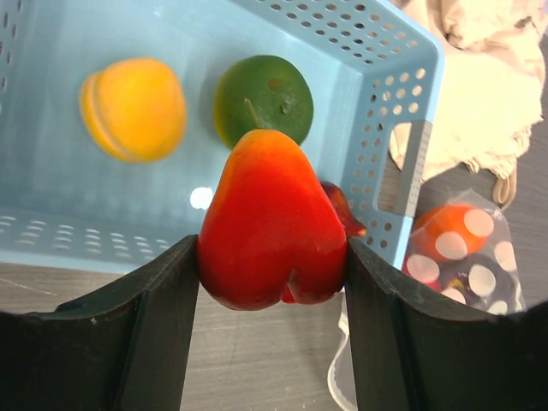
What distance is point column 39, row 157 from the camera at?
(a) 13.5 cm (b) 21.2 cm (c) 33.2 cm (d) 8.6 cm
b
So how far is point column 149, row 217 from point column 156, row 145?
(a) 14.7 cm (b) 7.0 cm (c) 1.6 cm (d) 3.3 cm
b
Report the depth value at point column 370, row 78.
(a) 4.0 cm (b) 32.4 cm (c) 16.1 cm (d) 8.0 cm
b
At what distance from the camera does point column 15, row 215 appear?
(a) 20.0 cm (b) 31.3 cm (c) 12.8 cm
a
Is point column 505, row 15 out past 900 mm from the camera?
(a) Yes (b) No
b
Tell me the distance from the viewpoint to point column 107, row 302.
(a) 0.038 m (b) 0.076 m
b
